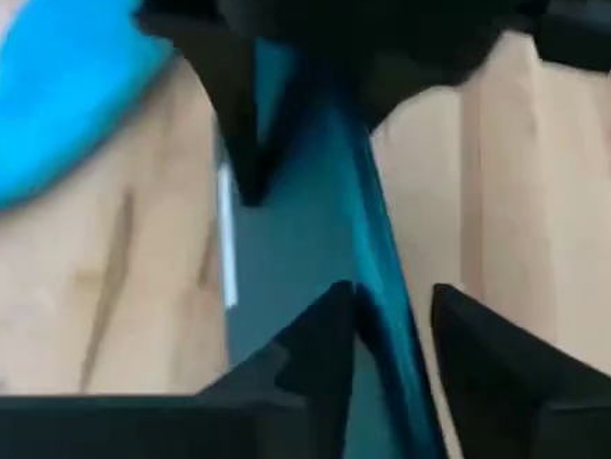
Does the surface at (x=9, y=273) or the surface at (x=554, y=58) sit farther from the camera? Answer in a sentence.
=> Of the surface at (x=9, y=273) and the surface at (x=554, y=58), the one farther from the camera is the surface at (x=9, y=273).
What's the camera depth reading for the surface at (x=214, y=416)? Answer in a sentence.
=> Along the camera's viewing axis, the surface at (x=214, y=416) is 0.036 m out.
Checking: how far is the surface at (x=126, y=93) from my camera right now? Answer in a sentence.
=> The camera sees the surface at (x=126, y=93) at a depth of 0.243 m.
